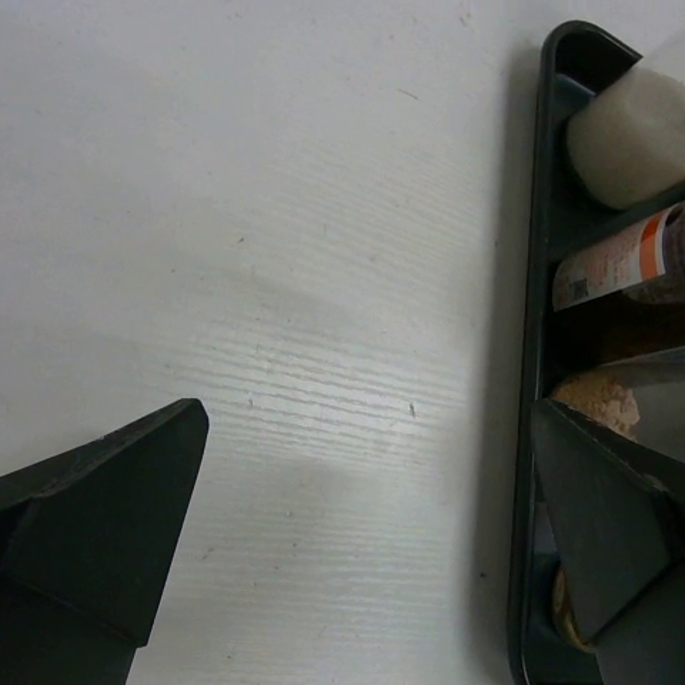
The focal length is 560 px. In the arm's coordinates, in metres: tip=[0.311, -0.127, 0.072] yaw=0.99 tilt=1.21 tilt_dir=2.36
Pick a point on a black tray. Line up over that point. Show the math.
Black tray: pixel (582, 60)
Going straight down, the gripper lands at: (290, 437)
Offset right in the image ~ 0.152 m
Offset up in the image ~ 0.217 m
Image right, in the arm's axes = (cos(yaw), sin(yaw)) = (cos(0.99), sin(0.99)) = (0.549, 0.836)
Image up, in the arm's axes = (-sin(yaw), cos(yaw)) = (-0.836, 0.549)
Move = offset right * image right + offset up * image up = 0.152 * (0.549, 0.836) + 0.217 * (-0.836, 0.549) = (-0.098, 0.246) m
New position = tip + move = (0.311, -0.127) + (-0.098, 0.246) = (0.213, 0.119) m
Length of the move = sqrt((-0.098)**2 + 0.246**2) = 0.265 m
Lined up already (within 0.02 m)? 0.265 >= 0.02, so no
